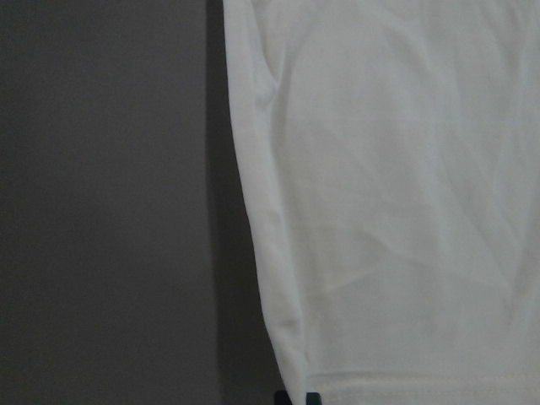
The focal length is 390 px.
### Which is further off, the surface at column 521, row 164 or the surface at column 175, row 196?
The surface at column 521, row 164.

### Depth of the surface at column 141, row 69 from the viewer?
0.163 metres.

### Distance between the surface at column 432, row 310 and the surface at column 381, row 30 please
0.135 metres.

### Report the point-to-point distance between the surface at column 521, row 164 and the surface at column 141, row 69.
0.187 metres.

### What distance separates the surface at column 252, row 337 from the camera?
0.173 metres.

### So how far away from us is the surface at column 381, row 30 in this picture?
0.182 metres.

